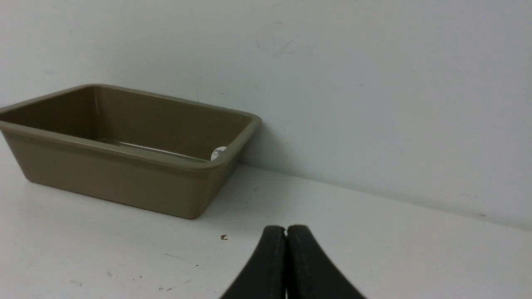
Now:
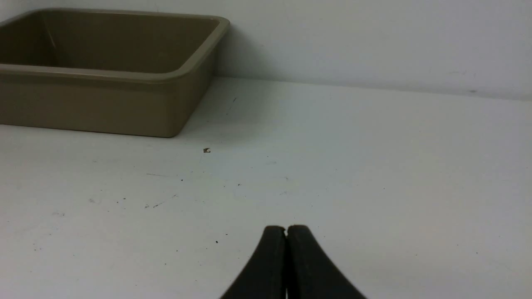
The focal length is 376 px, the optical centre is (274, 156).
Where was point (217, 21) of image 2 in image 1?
[250, 118]
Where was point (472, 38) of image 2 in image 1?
[483, 165]
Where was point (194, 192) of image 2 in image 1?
[207, 280]
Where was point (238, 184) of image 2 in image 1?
hidden
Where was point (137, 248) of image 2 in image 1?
out of view
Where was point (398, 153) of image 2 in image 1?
[409, 267]
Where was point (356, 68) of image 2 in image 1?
[373, 176]
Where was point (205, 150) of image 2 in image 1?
[222, 237]
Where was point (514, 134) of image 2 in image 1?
[522, 264]
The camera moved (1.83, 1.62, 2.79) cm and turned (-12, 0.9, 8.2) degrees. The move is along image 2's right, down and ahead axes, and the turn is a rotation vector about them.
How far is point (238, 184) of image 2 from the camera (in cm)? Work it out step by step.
Match in image 1: hidden, so can't triangulate
Estimated depth: about 38.2 cm
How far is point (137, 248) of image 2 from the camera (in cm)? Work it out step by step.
Match in image 1: out of view, so can't triangulate
Estimated depth: about 31.3 cm
